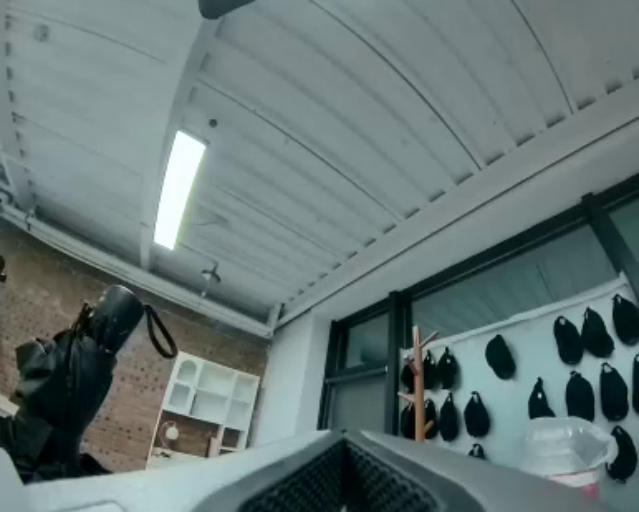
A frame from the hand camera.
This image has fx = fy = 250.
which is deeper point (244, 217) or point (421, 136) point (244, 217)
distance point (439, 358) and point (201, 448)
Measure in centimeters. 273
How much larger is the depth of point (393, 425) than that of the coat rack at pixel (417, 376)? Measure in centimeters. 66
